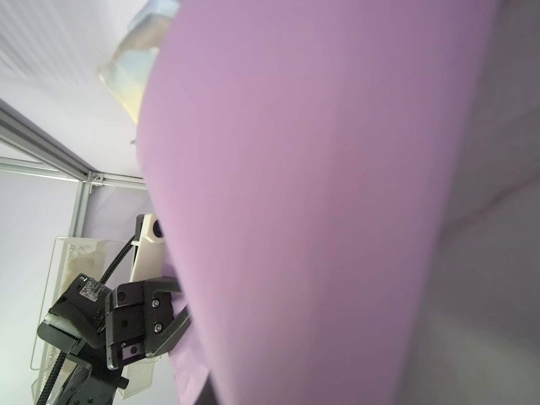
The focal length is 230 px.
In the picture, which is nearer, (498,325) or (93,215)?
(498,325)

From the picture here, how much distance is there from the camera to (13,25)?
14.6cm

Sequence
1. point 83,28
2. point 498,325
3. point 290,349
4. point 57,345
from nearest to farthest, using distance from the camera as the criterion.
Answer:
point 290,349, point 498,325, point 83,28, point 57,345

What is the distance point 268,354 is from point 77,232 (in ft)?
2.456

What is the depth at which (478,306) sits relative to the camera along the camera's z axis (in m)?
0.102

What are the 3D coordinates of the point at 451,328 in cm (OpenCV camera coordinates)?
(7.8, 5.1, 10.9)

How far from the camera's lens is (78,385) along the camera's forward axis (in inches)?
9.45

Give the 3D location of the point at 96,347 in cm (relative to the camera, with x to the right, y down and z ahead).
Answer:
(-19.1, 14.8, 23.3)

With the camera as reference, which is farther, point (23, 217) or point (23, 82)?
point (23, 217)

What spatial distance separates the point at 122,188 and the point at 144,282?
548 millimetres

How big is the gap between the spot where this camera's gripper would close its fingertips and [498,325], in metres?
0.096

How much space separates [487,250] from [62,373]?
40.5 centimetres

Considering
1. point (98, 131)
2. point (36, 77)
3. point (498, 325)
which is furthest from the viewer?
point (98, 131)

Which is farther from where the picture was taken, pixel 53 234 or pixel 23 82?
pixel 53 234

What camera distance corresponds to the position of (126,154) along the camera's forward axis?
44.3 centimetres

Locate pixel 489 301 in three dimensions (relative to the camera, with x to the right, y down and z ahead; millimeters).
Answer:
(84, 36, 99)

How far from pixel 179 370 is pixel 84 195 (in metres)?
0.625

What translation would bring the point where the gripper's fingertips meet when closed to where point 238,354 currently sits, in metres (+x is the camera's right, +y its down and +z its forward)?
(0.003, -0.011, -0.035)

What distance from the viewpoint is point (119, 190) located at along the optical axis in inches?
25.60

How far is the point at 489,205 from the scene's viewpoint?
0.329 feet

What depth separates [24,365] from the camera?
0.531 m

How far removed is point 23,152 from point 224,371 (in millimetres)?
506

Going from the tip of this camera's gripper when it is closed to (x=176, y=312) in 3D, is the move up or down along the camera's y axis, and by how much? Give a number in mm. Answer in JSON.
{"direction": "down", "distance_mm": 56}

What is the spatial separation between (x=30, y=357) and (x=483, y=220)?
90.9 cm

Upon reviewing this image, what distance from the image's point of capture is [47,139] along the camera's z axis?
14.70 inches

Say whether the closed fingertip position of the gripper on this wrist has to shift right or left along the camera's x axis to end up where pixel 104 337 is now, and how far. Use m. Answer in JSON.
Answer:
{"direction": "left", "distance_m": 0.176}

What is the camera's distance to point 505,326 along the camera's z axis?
94mm
